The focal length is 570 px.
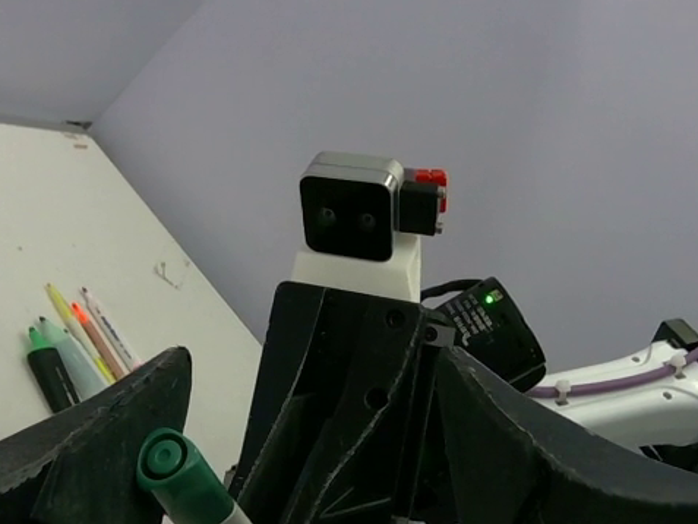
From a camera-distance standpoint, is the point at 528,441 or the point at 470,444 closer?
the point at 528,441

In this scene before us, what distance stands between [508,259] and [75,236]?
55.9cm

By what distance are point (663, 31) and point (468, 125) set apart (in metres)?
0.27

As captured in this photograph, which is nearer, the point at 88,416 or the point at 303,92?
the point at 88,416

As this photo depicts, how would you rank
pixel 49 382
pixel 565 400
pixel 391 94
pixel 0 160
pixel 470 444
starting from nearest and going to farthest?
pixel 470 444 → pixel 565 400 → pixel 49 382 → pixel 0 160 → pixel 391 94

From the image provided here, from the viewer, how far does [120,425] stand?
0.321 ft

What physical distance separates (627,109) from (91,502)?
0.81m

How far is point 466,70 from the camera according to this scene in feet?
2.57

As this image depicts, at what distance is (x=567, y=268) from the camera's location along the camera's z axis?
780mm

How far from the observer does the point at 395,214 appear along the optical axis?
9.54 inches

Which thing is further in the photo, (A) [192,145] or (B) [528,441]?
(A) [192,145]

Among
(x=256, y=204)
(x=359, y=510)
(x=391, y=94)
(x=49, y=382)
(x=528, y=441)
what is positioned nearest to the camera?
(x=528, y=441)

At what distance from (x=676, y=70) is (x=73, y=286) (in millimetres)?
771

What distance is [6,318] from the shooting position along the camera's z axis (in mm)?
503

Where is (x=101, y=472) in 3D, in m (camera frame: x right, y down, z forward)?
(-0.039, 0.033, 0.090)

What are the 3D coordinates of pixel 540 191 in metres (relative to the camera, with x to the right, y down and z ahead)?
(0.262, -0.097, 0.777)

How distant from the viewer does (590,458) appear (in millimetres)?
78

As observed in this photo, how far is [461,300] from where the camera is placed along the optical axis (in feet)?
1.03

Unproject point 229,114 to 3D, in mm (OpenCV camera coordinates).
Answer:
(-183, -225, 870)

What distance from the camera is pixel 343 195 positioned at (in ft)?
0.78

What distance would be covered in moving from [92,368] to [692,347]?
511 mm

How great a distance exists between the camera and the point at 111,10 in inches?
28.91

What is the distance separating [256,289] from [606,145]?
54.1 centimetres
